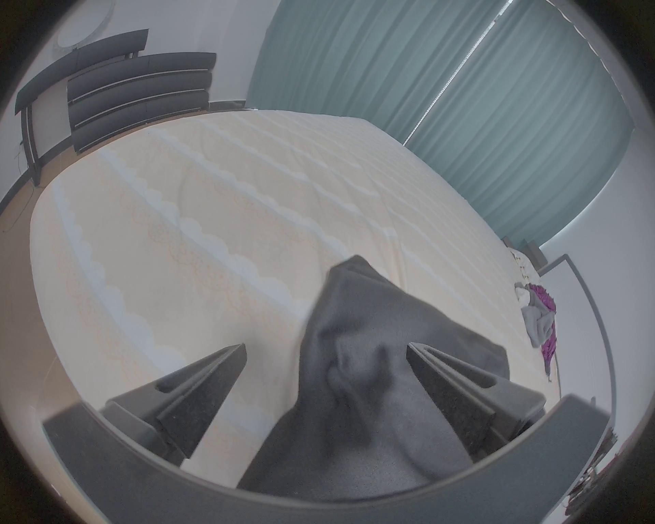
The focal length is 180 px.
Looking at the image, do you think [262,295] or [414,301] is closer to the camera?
[262,295]

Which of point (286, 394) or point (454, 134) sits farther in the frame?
point (454, 134)

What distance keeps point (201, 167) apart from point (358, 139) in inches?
21.02

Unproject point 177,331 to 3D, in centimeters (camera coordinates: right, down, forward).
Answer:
(-8.5, 3.9, 7.8)

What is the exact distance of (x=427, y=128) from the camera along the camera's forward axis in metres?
1.048

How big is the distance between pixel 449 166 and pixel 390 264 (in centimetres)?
154.6

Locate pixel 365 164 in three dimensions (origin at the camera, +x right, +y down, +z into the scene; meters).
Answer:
(0.084, -0.216, 0.358)

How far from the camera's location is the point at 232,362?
0.074 meters

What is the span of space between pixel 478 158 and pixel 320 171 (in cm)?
157.7

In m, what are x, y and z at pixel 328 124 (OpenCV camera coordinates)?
(0.003, -0.444, 0.481)

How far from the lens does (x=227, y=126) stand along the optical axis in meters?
0.226

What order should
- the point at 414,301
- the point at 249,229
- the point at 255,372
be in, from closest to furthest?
the point at 255,372, the point at 249,229, the point at 414,301

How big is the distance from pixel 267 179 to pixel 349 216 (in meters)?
0.106

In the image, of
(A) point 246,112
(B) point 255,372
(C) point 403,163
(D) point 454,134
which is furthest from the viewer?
(D) point 454,134

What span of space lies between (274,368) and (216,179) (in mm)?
177

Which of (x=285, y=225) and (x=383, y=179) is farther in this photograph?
(x=383, y=179)

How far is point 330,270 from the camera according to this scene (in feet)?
0.505

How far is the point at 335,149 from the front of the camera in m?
0.339

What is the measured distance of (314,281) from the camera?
0.463 feet

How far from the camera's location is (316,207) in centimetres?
19.3

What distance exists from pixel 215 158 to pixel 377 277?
8.89 inches

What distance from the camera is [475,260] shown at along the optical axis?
1.221 feet

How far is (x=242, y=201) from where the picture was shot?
15.2cm
